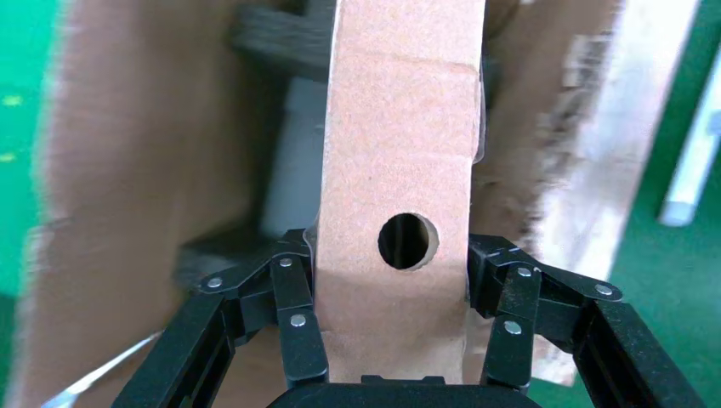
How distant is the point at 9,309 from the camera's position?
0.47 meters

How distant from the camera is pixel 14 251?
454 millimetres

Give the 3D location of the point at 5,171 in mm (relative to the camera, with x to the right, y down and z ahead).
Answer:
(-430, -44, 442)

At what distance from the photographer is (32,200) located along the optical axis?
0.45m

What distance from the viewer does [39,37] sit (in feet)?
1.43

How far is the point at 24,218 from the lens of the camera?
0.45 meters

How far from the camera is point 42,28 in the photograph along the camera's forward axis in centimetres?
43.3

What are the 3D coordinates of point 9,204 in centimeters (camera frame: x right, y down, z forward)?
(-42.9, -0.5, 44.6)

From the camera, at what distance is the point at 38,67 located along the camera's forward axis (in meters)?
0.44

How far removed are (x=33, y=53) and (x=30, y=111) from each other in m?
0.07

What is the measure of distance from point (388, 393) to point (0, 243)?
0.59m

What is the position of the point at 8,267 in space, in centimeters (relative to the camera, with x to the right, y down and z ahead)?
(-44.0, 7.4, 45.7)

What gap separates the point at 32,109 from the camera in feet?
1.46

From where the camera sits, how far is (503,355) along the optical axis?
8.1cm
